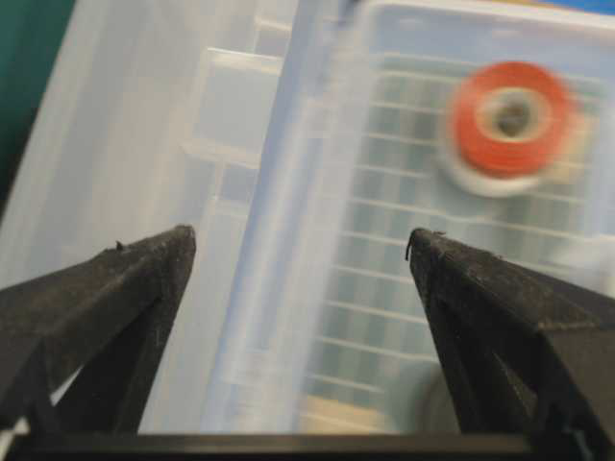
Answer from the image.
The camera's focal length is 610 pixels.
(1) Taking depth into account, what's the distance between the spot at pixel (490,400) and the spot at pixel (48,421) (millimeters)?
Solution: 84
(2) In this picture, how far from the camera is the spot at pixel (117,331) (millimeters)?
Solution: 119
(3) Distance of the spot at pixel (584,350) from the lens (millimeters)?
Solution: 89
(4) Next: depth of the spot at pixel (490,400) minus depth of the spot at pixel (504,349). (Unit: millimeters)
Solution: 20
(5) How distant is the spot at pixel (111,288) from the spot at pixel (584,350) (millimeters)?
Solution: 82
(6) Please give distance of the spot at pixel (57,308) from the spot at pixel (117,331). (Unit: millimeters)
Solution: 17
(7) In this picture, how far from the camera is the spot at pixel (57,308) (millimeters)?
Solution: 104
